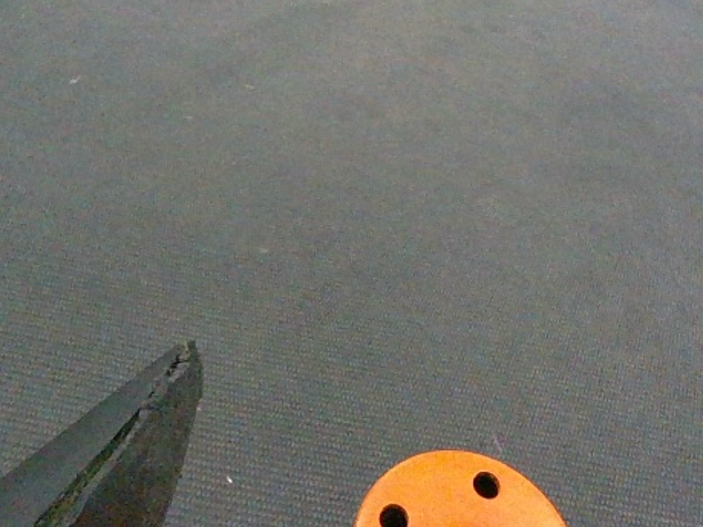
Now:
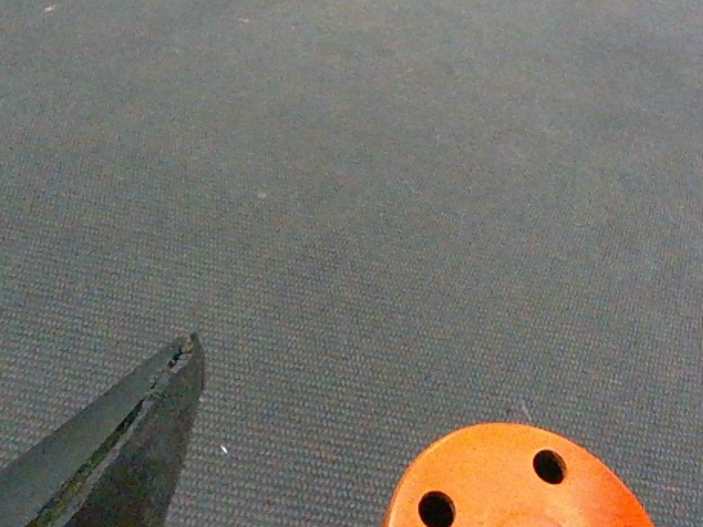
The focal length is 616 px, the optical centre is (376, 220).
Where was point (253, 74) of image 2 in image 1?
[257, 137]
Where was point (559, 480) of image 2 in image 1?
[494, 495]
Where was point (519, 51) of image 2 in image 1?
[502, 109]
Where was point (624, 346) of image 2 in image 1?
[589, 384]
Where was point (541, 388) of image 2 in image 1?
[512, 423]
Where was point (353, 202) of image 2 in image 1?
[345, 256]
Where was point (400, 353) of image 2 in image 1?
[386, 392]
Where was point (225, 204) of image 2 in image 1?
[231, 259]
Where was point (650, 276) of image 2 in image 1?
[615, 319]
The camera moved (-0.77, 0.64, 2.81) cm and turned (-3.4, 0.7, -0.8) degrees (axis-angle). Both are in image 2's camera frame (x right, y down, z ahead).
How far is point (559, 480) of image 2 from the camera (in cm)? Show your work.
In image 1: (494, 495)
Lens distortion: small
With the camera's turn undone = (494, 495) rotated by (3.4, -0.7, 0.8) degrees = (480, 453)
Disparity in x = 480 − 559 = -79 px
Pixels from centre = 480 − 376 = 104 px
Depth = (focal length × move right − pixels from centre × move ahead) / disparity = (616 × (-0.77) − 104 × 2.81) / (-79) = (-474.32 − 292.24) / (-79) = -766.56 / (-79) = 9.7 cm
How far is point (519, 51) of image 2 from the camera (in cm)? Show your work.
In image 1: (502, 109)
Lens distortion: small
With the camera's turn undone = (502, 109) rotated by (3.4, -0.7, 0.8) degrees = (498, 73)
Disparity in y = 73 − 51 = 22 px
Pixels from centre = 73 − 220 = -147 px
Depth = (focal length × move down − pixels from centre × move ahead) / disparity = (616 × 0.64 − (-147) × 2.81) / 22 = (394.24 − (-413.07)) / 22 = 807.31 / 22 = 36.7 cm
